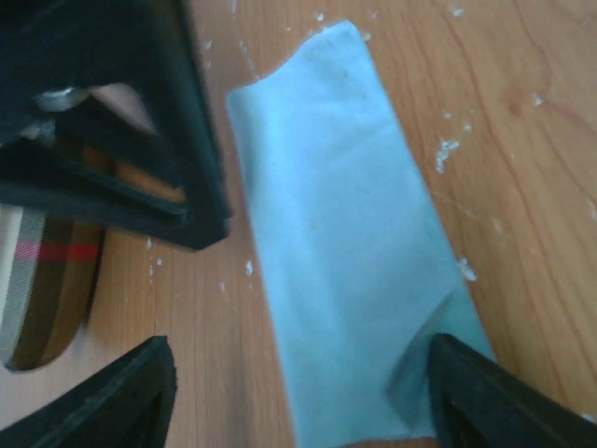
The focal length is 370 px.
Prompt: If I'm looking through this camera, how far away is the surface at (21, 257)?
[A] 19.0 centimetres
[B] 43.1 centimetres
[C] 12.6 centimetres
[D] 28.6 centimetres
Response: [A]

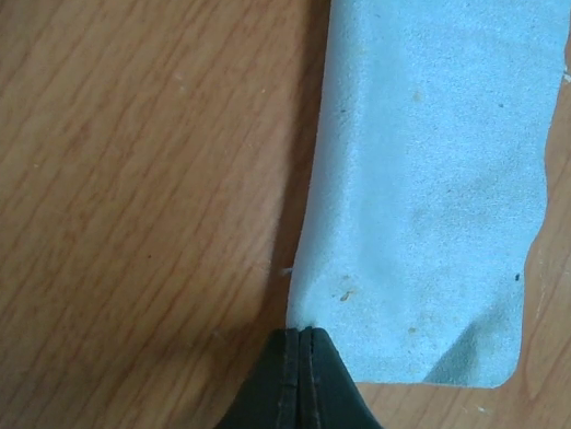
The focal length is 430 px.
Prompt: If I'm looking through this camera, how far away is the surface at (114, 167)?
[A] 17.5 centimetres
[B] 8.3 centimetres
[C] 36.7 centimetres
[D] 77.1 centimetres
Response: [B]

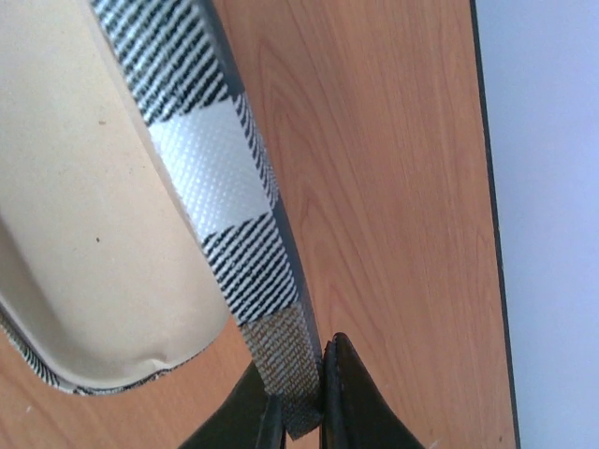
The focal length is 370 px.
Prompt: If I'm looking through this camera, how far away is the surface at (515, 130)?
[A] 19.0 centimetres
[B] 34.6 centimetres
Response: [B]

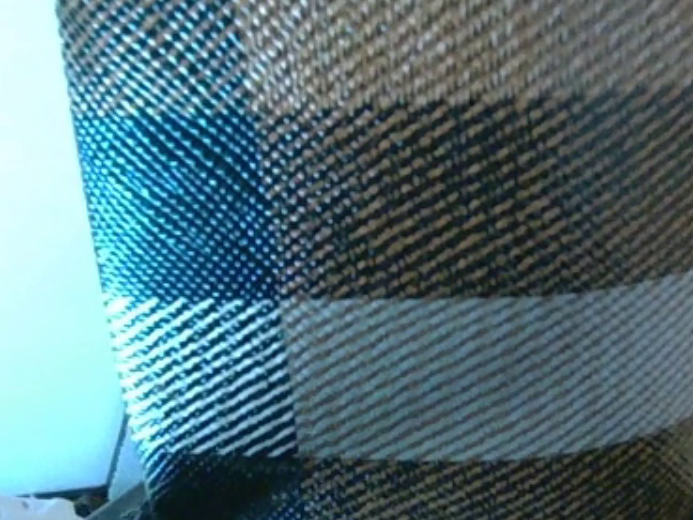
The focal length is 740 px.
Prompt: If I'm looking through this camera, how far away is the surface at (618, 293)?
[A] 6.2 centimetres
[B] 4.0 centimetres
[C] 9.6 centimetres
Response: [A]

